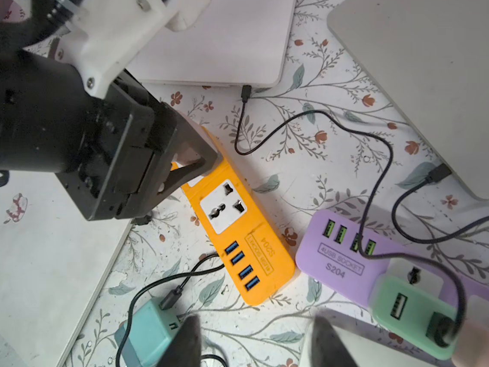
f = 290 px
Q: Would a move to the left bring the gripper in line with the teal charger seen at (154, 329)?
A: Yes
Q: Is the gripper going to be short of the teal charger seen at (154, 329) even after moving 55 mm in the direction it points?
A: Yes
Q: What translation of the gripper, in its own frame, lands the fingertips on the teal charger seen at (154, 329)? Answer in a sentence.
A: Using the gripper's own axes, the move from the fingertips to the teal charger seen at (154, 329) is 0.087 m left, 0.133 m down and 0.100 m forward.
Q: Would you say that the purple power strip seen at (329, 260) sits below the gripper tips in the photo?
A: No.
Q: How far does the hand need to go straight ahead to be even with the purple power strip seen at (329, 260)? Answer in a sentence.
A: The axial distance from the jaws to the purple power strip seen at (329, 260) is 0.103 m.
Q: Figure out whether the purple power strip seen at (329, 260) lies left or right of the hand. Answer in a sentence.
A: With the gripper as reference, the purple power strip seen at (329, 260) sits to the right.
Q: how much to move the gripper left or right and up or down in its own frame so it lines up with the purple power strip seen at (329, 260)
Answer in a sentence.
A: The in-plane displacement from the gripper axis to the purple power strip seen at (329, 260) amounts to 0.054 m right and 0.064 m down.
